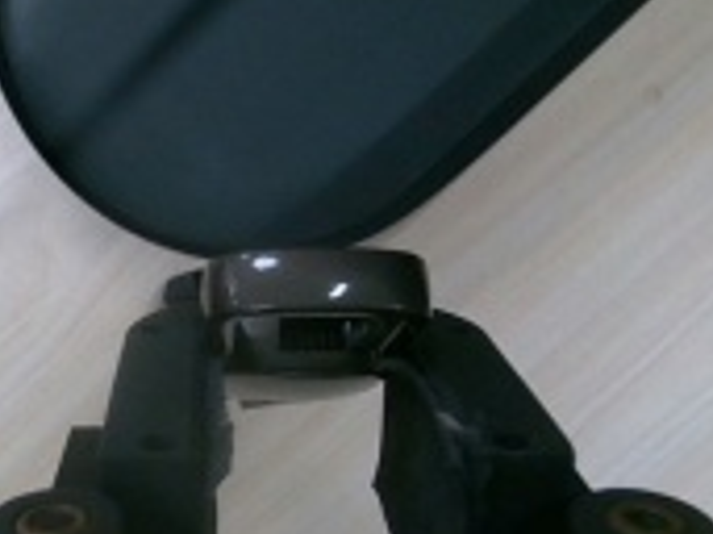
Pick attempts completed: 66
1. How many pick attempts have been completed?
66 pick attempts.
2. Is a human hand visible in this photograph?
No, none is visible.
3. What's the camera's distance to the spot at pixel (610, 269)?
12.1 inches
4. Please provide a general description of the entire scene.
Two dark gripper fingers hold a glossy, dark, rounded object above a pale surface with a wood-like grain. Beyond it lies a large, dark blue-grey item with a rounded edge, which is only partly in view.
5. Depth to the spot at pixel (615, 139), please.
11.9 inches
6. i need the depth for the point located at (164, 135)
10.7 inches
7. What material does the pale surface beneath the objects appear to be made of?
Wood or a wood-effect laminate.
